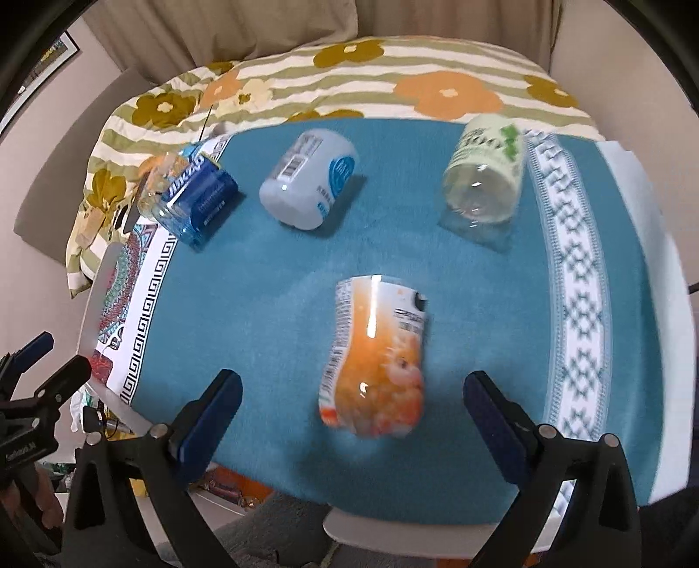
- nearer item, the surface at (190, 434) vs the surface at (406, 500): the surface at (190, 434)
- white cup position in the image: (310, 181)
- the surface at (352, 458) distance to camera: 16.1 centimeters
- orange-labelled cup pixel: (376, 358)
- the blue cup at (197, 197) depth estimate: 21.3 centimeters
- camera depth of the green-labelled cup: 15.6 centimeters
